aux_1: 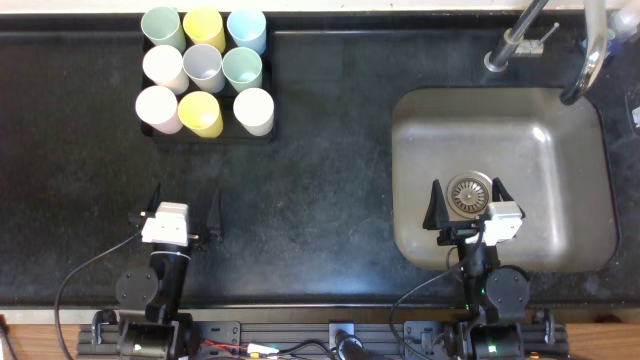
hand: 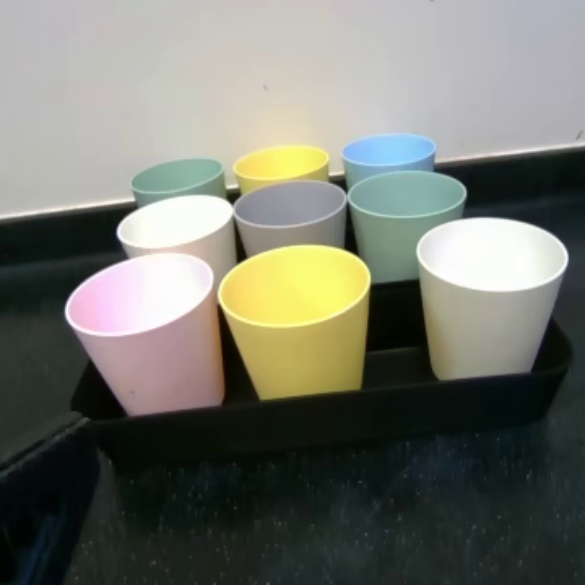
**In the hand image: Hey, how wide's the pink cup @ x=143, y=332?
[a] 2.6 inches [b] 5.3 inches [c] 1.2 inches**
a

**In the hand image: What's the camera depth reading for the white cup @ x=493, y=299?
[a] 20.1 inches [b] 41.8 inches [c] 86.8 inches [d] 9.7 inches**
d

